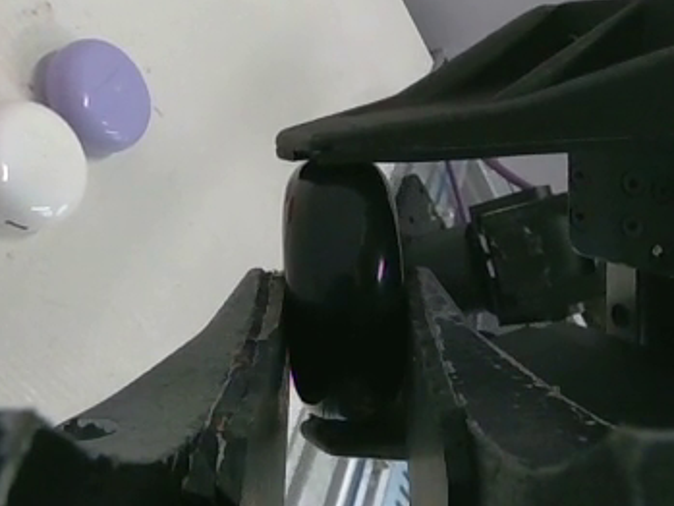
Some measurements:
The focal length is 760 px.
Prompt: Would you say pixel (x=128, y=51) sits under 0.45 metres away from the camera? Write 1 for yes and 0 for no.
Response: 1

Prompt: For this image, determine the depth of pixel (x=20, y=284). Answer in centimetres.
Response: About 28.2 centimetres.

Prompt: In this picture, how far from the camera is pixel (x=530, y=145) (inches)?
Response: About 4.9 inches.

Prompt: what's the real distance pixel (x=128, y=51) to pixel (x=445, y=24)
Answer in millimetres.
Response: About 455 millimetres.

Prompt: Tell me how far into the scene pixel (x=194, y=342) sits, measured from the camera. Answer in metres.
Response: About 0.104 metres.

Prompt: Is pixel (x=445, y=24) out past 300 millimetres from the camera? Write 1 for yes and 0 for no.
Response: 1

